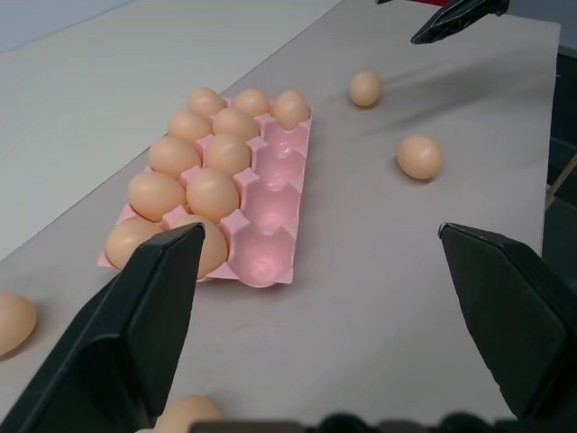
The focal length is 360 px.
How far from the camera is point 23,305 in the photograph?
9.04 inches

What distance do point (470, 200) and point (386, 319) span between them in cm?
14.4

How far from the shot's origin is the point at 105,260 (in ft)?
0.785

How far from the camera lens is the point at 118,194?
334 millimetres

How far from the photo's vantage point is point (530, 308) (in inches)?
2.62

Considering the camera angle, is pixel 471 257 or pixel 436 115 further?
pixel 436 115

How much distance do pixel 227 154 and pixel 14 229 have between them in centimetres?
19.9

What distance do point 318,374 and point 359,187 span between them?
172 millimetres

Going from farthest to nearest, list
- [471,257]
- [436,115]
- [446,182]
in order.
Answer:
[436,115] → [446,182] → [471,257]

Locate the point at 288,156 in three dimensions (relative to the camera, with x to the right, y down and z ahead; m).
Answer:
(0.000, -0.055, 0.316)

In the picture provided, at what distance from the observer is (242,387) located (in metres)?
0.210

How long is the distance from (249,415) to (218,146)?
0.652 feet

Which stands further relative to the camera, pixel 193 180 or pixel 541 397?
pixel 193 180

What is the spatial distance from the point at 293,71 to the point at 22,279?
0.394 meters

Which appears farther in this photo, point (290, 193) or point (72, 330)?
point (290, 193)

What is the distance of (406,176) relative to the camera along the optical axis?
0.330 metres

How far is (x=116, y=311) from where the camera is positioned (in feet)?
0.205

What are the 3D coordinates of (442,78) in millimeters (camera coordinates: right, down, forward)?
(197, -180, 454)

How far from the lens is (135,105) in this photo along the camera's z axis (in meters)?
0.448

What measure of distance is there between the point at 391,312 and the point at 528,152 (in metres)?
0.239

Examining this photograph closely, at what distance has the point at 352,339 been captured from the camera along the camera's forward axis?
226mm

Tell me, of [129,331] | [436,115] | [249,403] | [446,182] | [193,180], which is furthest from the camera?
[436,115]

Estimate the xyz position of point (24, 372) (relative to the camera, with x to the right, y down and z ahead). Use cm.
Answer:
(-16.5, 9.6, 22.0)
